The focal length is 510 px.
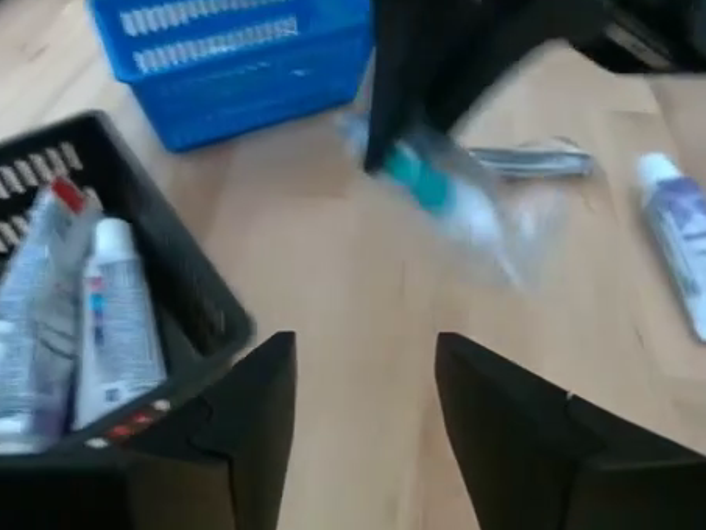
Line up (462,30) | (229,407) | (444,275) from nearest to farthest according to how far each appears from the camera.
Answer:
(229,407) < (462,30) < (444,275)

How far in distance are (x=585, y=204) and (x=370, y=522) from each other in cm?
19.3

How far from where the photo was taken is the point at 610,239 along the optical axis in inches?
9.98

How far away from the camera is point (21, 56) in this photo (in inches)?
14.45

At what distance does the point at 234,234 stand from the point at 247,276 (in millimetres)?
29

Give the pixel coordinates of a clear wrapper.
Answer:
(446, 203)

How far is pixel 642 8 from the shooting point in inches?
6.49

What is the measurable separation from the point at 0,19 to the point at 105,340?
37.6cm

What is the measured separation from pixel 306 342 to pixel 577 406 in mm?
150

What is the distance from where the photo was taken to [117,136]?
21.5 centimetres

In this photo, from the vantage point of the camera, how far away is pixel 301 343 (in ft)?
0.69

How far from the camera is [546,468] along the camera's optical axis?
6.5 cm

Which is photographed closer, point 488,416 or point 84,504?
point 84,504

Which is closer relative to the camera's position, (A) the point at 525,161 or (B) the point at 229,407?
(B) the point at 229,407

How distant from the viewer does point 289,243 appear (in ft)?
0.81

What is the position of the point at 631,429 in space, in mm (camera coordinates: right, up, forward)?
(36, -21, 66)

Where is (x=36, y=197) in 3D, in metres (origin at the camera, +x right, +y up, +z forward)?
(-0.150, 0.032, 0.229)

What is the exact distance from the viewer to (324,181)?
278 mm
